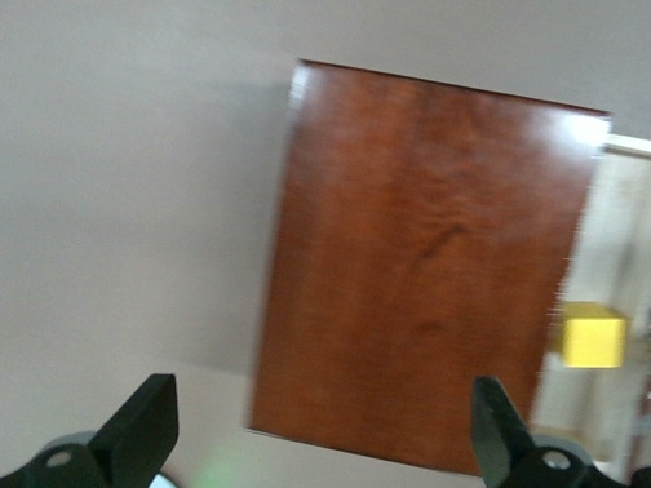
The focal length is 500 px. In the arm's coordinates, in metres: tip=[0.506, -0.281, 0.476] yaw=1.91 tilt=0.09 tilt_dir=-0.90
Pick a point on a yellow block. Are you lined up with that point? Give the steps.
Yellow block: pixel (593, 340)
Where the gripper would land: (369, 248)
Offset right in the image: about 0.212 m
Offset up in the image: about -0.101 m
Image right, in the arm's axes = (cos(yaw), sin(yaw)) = (cos(1.91), sin(1.91)) = (-0.333, 0.943)
Image up, in the arm's axes = (-sin(yaw), cos(yaw)) = (-0.943, -0.333)
Move = offset right * image right + offset up * image up = 0.212 * (-0.333, 0.943) + (-0.101) * (-0.943, -0.333) = (0.025, 0.234) m
Target = tip + move = (0.506, -0.281) + (0.025, 0.234) = (0.531, -0.047) m
Distance to move = sqrt(0.025^2 + 0.234^2) = 0.235 m
Lined up (within 0.02 m)? 0.235 >= 0.02, so no
